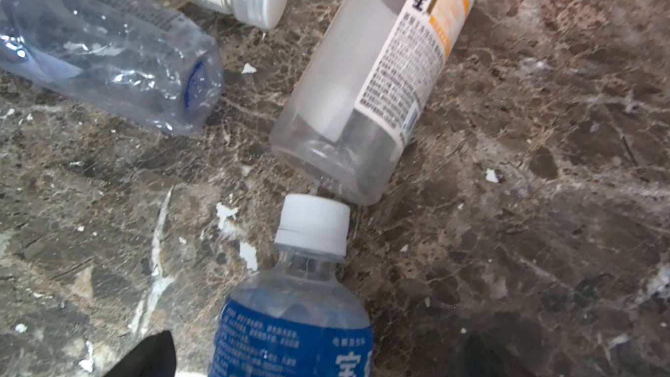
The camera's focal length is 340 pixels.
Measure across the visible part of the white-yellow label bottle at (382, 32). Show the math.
Real size ≈ 5.3 cm
Endpoints: (338, 10), (444, 64)
Size in pixels = √((444 - 338)² + (64 - 10)²) = 119 px
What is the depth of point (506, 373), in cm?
7.4
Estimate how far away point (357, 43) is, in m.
0.139
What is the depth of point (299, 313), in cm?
11.9
